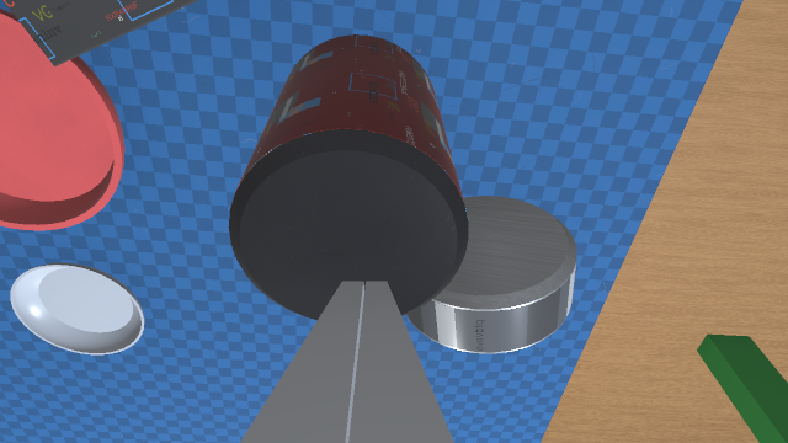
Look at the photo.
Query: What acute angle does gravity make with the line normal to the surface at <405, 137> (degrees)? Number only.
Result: 89
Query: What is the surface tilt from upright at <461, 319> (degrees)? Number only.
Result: 68
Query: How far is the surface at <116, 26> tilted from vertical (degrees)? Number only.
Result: 90
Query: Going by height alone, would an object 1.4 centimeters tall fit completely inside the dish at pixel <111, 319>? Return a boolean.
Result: false
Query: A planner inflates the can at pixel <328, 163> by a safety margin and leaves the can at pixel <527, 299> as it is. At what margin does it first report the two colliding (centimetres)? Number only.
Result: 1.8
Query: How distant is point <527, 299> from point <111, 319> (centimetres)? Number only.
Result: 25.7
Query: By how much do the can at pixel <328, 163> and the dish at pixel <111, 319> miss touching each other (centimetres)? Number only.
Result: 13.4
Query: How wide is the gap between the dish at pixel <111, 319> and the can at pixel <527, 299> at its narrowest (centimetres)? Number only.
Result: 15.8
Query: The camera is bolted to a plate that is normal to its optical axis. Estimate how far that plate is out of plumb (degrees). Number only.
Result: 56
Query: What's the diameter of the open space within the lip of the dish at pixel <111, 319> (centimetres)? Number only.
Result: 7.1
